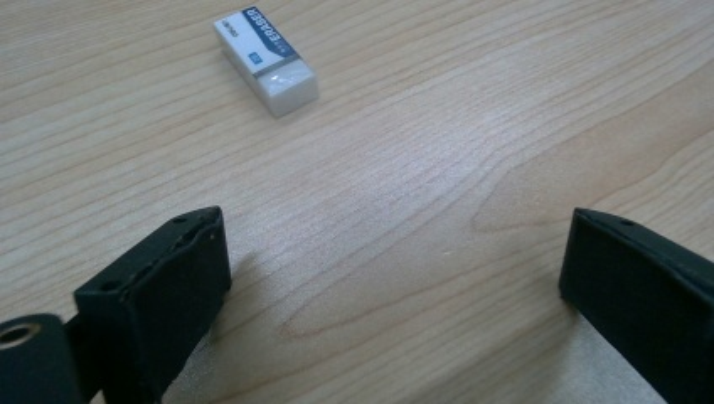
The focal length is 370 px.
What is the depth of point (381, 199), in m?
0.111
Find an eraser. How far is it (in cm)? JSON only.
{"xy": [265, 49], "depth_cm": 12.3}
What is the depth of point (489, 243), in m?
0.105
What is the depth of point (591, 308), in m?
0.079
